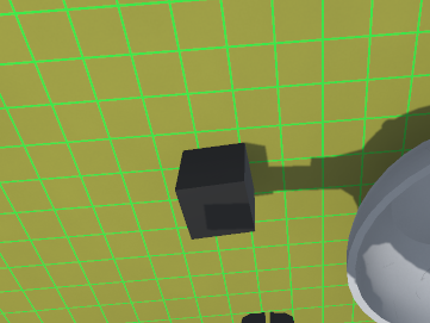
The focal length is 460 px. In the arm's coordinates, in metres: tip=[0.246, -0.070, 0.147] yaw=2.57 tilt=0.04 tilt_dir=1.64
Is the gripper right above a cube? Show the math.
Cube: at (216, 191)
Where the gripper would land: (260, 152)
Offset right in the image ≈ -0.016 m
Offset up in the image ≈ 0.001 m
Image right, in the arm's axes = (cos(yaw), sin(yaw)) = (cos(2.57), sin(2.57)) = (-0.841, 0.541)
Image up, in the arm's axes = (-sin(yaw), cos(yaw)) = (-0.541, -0.841)
Move = offset right × image right + offset up × image up = -0.016 × (-0.841, 0.541) + 0.001 × (-0.541, -0.841) = (0.013, -0.009) m
Target = tip + move = (0.246, -0.070) + (0.013, -0.009) = (0.259, -0.079) m
Distance to move = √(0.013² + (-0.009)²) = 0.016 m
Lined up (within 0.02 m)? 0.016 < 0.02, so yes
